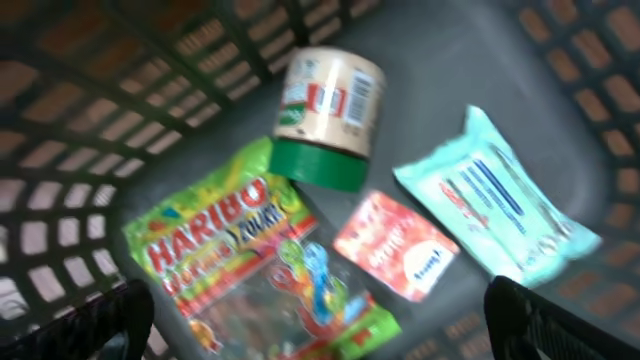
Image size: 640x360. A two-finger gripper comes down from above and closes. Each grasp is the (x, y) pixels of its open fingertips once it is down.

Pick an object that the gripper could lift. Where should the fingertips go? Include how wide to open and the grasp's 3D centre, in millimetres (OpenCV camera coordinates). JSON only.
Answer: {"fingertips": [[267, 111], [390, 139]], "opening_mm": 86, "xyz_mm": [5, -38, 221]}

